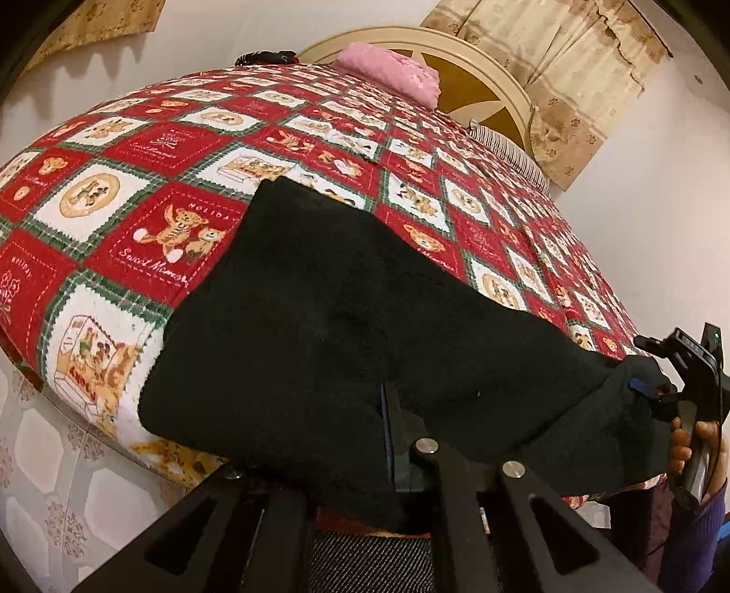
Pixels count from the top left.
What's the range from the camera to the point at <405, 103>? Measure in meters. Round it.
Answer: 0.94
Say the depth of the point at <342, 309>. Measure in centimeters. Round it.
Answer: 16
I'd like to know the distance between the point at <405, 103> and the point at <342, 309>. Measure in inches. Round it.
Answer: 44
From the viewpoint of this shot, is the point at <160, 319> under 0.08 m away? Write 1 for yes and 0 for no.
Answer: 0
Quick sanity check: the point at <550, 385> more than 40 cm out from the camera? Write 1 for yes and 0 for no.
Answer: 0
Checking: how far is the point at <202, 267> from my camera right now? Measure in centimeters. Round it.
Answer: 15
